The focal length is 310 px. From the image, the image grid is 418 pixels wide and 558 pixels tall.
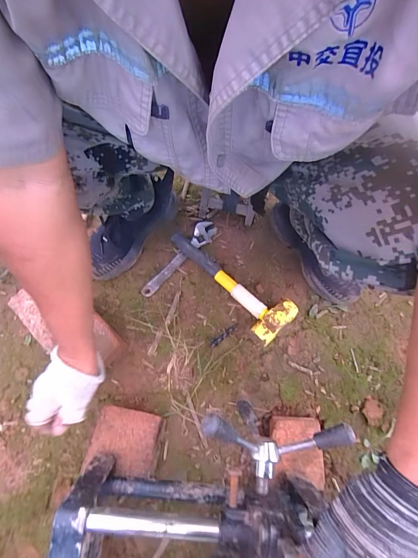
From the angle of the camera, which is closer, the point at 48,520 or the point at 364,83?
the point at 364,83

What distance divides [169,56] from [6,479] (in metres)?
0.717

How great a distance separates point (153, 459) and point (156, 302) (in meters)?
0.306

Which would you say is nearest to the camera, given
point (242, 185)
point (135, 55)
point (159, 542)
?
point (135, 55)

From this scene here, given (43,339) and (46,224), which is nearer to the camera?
(46,224)

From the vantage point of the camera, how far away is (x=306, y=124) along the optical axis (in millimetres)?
239

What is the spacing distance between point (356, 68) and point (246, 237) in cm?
58.4

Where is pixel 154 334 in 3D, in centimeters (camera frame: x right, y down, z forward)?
(-11.8, 12.2, 68.2)

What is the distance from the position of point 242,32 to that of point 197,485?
543 mm

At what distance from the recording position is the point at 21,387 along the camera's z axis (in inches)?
25.05

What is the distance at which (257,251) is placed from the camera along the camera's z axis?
76.2 centimetres

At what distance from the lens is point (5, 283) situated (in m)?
0.727

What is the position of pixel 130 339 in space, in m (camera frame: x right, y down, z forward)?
(-0.171, 0.132, 0.677)

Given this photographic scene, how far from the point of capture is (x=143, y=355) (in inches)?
26.35

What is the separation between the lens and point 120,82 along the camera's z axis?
10.02 inches

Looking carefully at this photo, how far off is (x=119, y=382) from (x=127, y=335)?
3.82 inches

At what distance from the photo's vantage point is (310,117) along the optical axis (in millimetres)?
234

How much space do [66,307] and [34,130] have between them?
0.202 meters

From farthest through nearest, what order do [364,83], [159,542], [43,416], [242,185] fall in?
[159,542], [43,416], [242,185], [364,83]

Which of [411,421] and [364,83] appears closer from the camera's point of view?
[364,83]

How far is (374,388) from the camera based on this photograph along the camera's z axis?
2.016 ft

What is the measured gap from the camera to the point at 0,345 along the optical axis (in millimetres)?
677

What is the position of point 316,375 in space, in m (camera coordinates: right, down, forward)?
(0.210, 0.189, 0.613)
